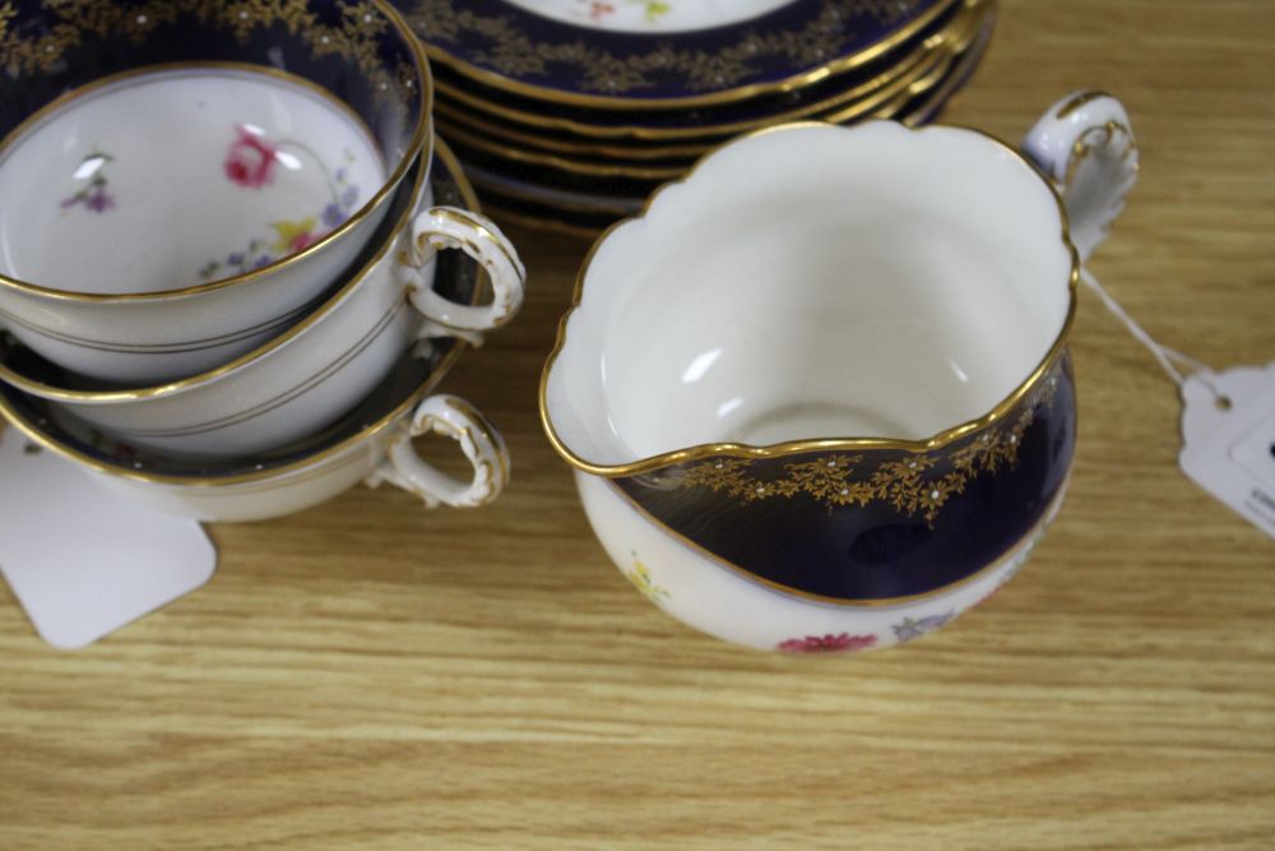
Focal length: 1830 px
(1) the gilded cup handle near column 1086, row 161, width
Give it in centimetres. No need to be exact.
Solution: 2 cm
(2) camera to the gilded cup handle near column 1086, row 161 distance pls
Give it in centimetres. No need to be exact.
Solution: 34 cm
